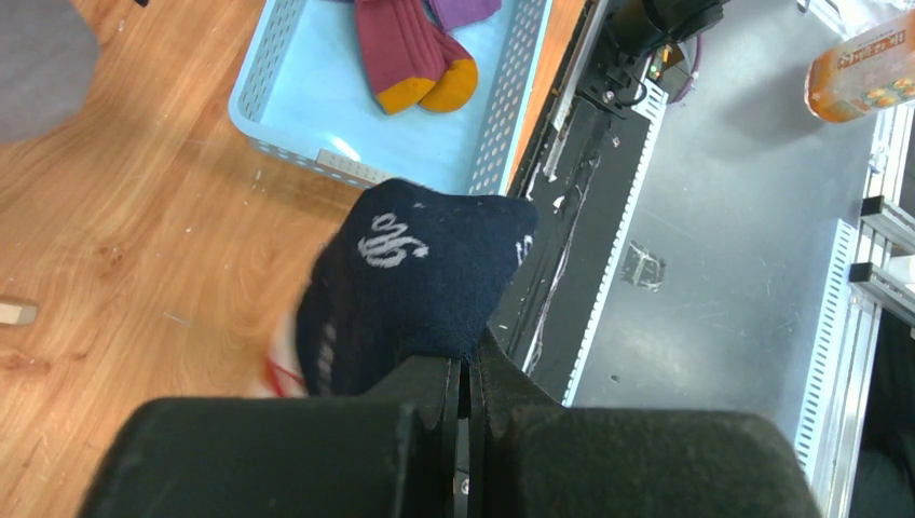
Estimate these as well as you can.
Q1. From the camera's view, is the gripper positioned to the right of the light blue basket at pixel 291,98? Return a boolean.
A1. true

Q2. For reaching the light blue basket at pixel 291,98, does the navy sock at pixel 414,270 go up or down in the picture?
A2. up

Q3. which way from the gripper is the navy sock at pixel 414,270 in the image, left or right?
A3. left

